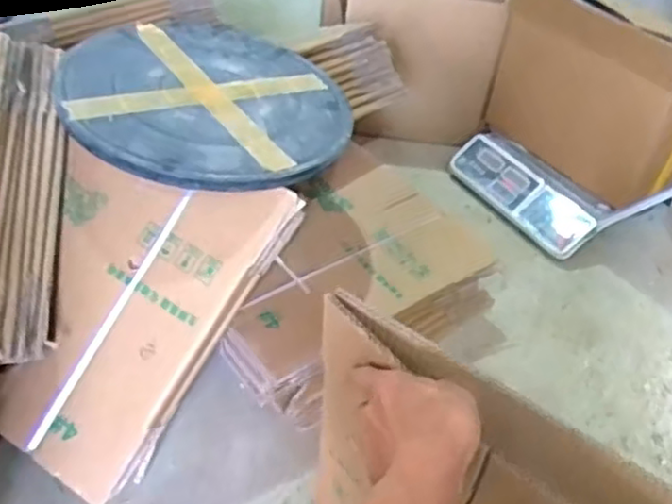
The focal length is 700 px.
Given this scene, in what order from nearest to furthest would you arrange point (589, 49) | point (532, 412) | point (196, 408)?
point (532, 412) → point (196, 408) → point (589, 49)

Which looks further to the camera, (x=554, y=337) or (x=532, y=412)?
(x=554, y=337)

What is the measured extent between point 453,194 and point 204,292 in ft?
2.515

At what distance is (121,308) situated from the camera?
836mm

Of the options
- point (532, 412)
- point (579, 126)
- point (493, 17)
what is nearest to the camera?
point (532, 412)

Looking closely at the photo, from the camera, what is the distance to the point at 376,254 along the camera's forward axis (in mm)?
1115

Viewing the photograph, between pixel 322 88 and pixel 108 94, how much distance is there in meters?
0.294

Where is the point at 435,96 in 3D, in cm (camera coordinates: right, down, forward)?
(20.9, -32.6, 147.8)

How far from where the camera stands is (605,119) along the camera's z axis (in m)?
1.220

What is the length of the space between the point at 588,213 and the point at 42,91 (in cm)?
94.6

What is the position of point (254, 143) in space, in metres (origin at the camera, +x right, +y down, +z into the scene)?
(-0.099, -0.131, 0.852)

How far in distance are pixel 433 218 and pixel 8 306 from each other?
0.689 meters

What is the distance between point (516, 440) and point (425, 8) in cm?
107.8

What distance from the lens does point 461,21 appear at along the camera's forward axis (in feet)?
4.634

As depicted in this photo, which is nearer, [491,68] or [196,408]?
[196,408]

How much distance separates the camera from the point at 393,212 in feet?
3.929

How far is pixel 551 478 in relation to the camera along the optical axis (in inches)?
19.47

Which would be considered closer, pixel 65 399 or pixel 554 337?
pixel 65 399

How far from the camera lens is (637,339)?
122.4 centimetres

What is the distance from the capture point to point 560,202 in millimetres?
1331

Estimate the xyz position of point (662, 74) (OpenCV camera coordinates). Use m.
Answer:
(0.521, -0.284, 1.124)

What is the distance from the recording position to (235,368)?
37.29 inches

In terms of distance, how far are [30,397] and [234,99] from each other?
1.469 feet
